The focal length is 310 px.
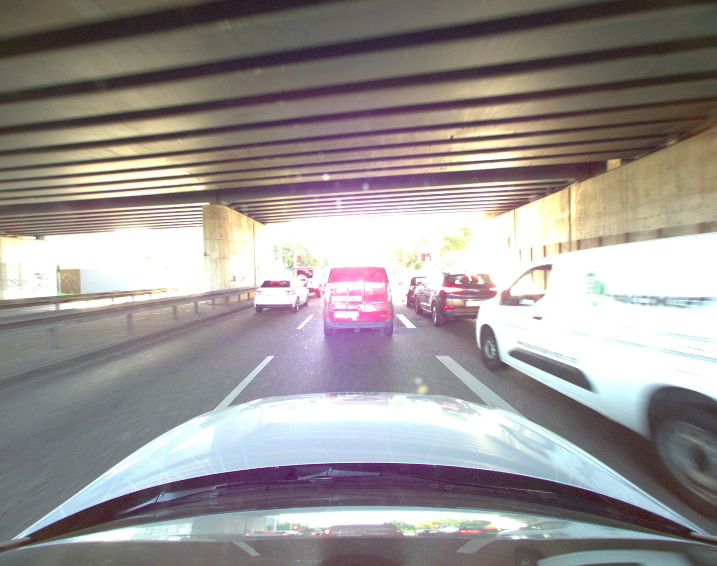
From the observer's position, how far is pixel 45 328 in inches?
205

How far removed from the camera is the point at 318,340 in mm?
7313

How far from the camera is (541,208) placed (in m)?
14.4

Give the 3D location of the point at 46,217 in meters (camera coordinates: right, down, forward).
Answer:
(-18.75, -3.89, 17.89)

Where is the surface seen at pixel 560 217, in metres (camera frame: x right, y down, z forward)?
(8.42, -2.73, 13.13)

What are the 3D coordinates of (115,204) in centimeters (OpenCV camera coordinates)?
(-1302, -417, 1603)

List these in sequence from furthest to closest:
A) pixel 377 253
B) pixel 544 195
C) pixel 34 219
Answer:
pixel 377 253, pixel 34 219, pixel 544 195

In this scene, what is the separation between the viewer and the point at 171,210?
16.6 meters

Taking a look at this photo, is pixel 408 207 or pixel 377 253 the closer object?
pixel 408 207

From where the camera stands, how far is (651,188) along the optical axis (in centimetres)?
907

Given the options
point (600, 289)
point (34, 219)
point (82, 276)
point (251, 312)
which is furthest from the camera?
point (82, 276)

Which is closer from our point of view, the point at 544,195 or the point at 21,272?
the point at 544,195

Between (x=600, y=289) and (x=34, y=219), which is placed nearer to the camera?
(x=600, y=289)

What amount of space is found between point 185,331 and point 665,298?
927cm

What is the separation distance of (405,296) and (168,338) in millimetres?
10030

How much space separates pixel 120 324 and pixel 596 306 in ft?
35.1

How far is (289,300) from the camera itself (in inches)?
475

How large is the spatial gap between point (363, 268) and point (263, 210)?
41.4 ft

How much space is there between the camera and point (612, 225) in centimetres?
1049

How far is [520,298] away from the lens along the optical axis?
4270 mm

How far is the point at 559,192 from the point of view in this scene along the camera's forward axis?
42.9 ft

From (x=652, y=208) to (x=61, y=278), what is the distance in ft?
138

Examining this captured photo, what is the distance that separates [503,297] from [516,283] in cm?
26
